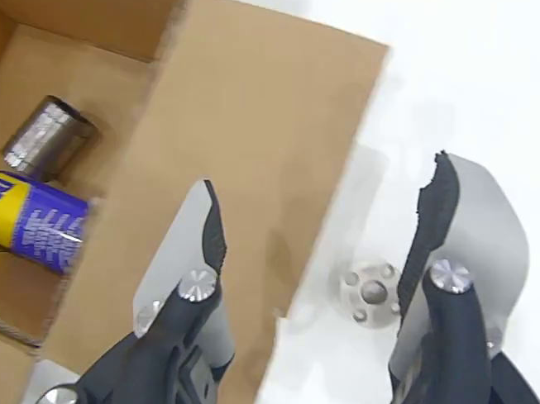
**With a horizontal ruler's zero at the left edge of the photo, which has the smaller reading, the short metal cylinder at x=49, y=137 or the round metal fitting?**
the short metal cylinder

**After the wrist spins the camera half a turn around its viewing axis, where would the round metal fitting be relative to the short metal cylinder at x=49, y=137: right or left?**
left

